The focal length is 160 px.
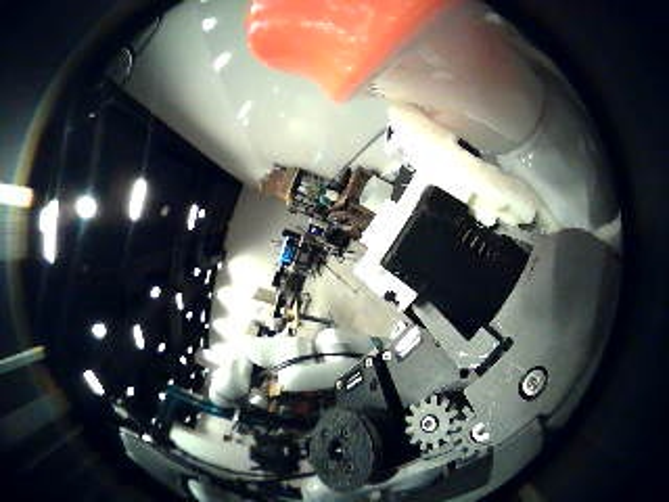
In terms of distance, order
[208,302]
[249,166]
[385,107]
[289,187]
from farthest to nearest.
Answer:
[208,302], [249,166], [289,187], [385,107]

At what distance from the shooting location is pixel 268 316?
18.342 feet

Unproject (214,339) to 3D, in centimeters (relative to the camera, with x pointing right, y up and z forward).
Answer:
(-510.2, -397.7, 516.6)

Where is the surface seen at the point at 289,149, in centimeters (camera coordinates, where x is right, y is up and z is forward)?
(-52.0, 118.4, 168.5)

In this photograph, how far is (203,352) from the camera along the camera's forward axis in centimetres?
461.2

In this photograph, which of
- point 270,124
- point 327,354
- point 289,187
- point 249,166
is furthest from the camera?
point 249,166

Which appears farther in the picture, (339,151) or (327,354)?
(339,151)

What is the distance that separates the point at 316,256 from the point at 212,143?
150.25 inches

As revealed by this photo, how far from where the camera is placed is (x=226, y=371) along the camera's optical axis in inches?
11.23

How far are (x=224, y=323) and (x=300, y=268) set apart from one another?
13.670ft

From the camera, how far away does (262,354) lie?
1.099ft

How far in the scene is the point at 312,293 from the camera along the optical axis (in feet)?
14.351

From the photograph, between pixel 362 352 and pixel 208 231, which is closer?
pixel 362 352

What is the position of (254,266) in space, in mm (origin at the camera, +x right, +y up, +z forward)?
(-3010, -726, 5667)

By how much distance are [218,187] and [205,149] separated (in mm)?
1832

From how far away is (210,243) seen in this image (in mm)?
4611

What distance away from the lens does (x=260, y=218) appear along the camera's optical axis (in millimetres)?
5745

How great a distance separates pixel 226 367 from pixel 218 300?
6.915m

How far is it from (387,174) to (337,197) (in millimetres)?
581

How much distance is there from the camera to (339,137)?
3.860 ft

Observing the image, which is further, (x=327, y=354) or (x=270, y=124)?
(x=270, y=124)

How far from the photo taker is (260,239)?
5.733 m

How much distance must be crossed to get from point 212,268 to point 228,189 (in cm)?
309.5
